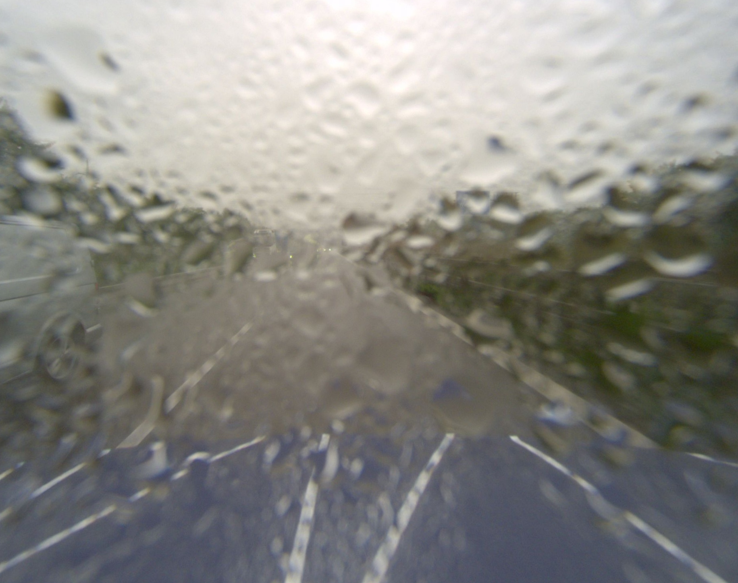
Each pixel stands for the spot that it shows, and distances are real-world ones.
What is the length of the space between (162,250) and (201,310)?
1313 inches

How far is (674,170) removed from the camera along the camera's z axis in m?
37.7

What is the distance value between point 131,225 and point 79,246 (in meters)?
37.1

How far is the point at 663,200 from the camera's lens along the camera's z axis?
110 ft

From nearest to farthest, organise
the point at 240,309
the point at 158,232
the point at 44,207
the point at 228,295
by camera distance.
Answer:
the point at 240,309
the point at 228,295
the point at 44,207
the point at 158,232

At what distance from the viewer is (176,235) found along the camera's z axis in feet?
143

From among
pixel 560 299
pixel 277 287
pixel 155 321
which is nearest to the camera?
pixel 155 321

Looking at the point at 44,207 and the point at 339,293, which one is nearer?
the point at 339,293

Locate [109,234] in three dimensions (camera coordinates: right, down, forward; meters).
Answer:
(-23.12, -5.02, 29.61)

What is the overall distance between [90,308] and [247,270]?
11.4 metres

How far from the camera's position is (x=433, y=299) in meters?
10.8

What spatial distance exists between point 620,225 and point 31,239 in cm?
4651

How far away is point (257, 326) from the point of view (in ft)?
25.5

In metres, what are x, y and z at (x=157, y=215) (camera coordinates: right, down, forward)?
(-25.68, -9.18, 40.82)

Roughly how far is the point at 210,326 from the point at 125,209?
33.0 meters

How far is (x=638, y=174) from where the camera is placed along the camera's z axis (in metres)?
40.1

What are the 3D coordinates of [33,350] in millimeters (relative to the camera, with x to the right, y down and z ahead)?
(-3427, 606, 3437)

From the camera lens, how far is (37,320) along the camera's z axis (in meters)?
3.49

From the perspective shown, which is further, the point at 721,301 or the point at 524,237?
the point at 524,237

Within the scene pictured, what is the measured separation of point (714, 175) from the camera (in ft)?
92.8

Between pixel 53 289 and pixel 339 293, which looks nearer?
pixel 53 289

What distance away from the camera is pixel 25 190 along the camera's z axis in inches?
823

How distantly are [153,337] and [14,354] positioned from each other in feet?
10.2
